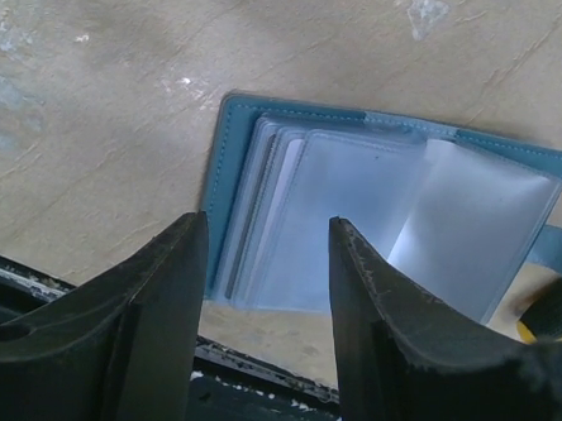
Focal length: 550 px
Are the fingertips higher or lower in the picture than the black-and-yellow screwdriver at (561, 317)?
Higher
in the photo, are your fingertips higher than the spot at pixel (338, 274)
Yes
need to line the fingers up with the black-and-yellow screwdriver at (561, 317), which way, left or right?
Right
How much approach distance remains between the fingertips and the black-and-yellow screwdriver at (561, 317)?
0.04 m
